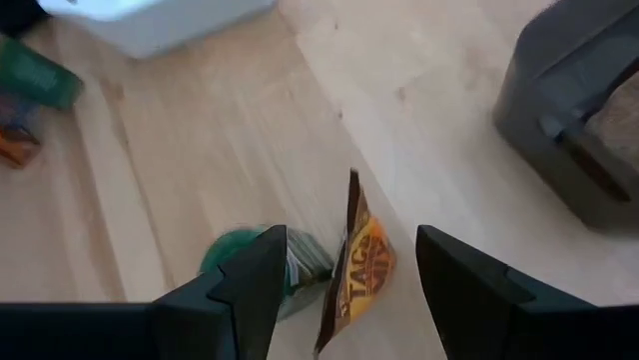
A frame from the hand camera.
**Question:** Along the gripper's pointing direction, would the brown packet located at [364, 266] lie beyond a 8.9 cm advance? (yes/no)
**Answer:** no

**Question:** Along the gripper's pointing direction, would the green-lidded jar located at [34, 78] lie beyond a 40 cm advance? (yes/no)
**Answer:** no

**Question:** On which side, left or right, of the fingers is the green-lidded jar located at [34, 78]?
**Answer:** left

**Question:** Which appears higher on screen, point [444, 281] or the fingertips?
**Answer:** the fingertips

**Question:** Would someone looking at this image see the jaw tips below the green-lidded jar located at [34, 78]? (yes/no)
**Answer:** yes

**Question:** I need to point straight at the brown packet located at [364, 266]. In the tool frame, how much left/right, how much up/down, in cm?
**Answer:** 1.2 right, 4.6 down

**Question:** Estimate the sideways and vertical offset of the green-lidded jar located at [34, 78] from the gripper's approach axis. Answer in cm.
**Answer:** 28.3 left, 3.9 up

